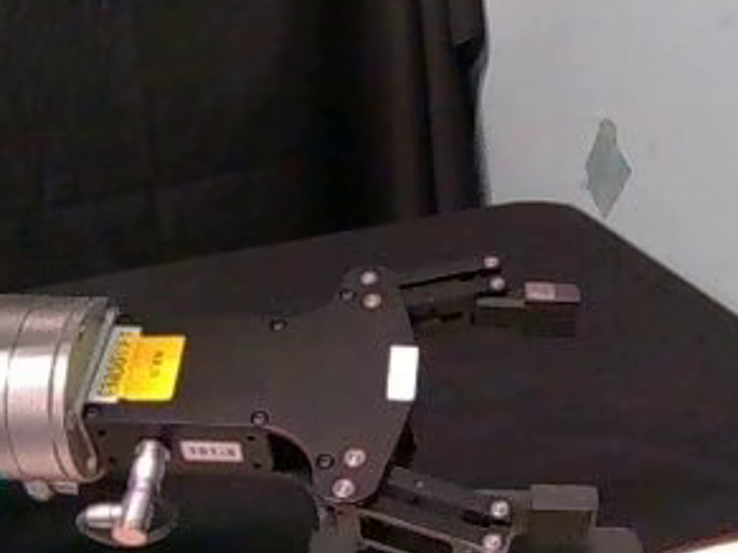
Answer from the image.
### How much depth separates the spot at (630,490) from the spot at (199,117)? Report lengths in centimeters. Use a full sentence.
Along the optical axis, the spot at (199,117) is offset behind the spot at (630,490) by 48.5 centimetres.

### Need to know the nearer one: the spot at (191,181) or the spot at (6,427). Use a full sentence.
Out of the spot at (191,181) and the spot at (6,427), closest to the camera is the spot at (6,427).

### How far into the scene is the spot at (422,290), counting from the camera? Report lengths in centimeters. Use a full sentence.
From where the picture was taken, the spot at (422,290) is about 32.6 centimetres away.

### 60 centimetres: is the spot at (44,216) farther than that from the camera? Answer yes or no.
Yes.

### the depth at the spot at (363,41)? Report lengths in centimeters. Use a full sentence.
The spot at (363,41) has a depth from the camera of 92.8 centimetres.

